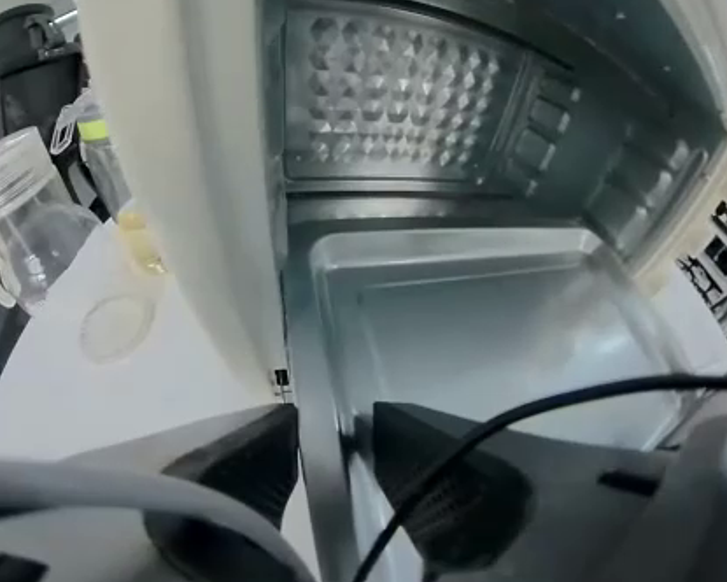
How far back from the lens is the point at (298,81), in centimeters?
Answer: The depth is 21.7 centimeters.
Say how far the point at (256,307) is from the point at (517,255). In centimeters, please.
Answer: 16.8 centimeters or so.
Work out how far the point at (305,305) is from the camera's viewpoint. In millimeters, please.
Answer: I'd say 121 millimeters.
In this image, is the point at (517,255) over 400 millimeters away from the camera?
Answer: No
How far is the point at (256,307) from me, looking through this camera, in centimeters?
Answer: The point at (256,307) sits about 8.4 centimeters away.
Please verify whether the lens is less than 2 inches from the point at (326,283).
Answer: No
